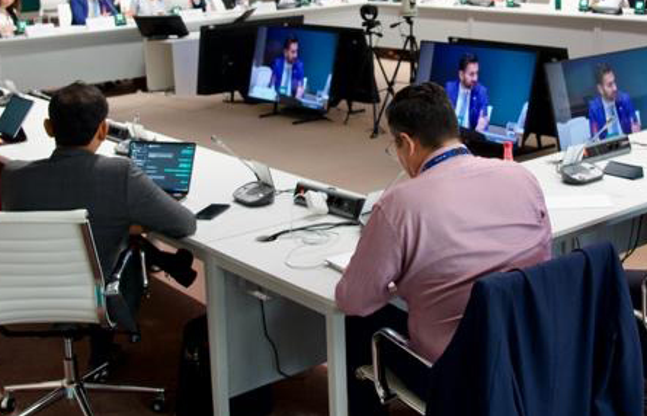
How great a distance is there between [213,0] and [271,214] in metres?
7.64

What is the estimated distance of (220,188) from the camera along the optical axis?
4133mm

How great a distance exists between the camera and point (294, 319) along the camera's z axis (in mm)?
3597

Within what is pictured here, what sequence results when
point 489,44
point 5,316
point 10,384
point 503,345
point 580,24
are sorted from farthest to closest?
1. point 580,24
2. point 489,44
3. point 10,384
4. point 5,316
5. point 503,345

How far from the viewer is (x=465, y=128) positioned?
6058 mm

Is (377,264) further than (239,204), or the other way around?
(239,204)

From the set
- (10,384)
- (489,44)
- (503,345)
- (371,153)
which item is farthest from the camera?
(371,153)

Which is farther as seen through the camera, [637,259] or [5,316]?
[637,259]

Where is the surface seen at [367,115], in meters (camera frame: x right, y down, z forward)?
(0.40, -0.83, 8.99)

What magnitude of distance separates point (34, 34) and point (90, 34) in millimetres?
528

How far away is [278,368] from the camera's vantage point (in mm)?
3609

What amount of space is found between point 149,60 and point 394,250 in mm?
7805

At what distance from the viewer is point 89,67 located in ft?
32.7

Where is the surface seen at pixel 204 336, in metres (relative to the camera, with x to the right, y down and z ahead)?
(-0.41, 0.45, 3.61)

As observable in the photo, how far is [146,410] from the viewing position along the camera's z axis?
3827mm

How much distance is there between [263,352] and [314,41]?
16.7 ft

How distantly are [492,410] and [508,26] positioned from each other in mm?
8277

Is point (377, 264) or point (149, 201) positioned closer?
point (377, 264)

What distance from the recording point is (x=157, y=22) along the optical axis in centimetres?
959

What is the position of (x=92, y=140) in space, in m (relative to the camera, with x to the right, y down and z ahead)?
(-0.76, -0.23, 3.40)

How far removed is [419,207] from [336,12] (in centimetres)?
890

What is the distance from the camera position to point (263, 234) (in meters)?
3.48

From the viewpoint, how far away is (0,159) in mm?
4855
